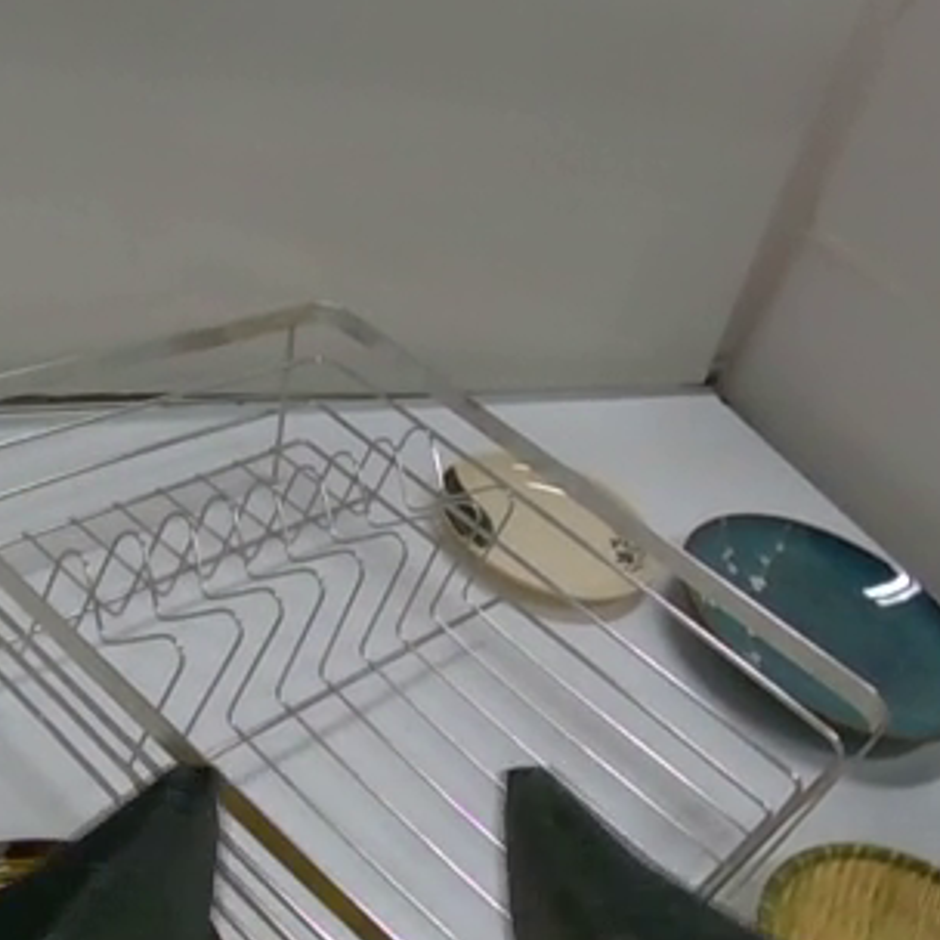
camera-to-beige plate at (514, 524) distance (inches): 31.6
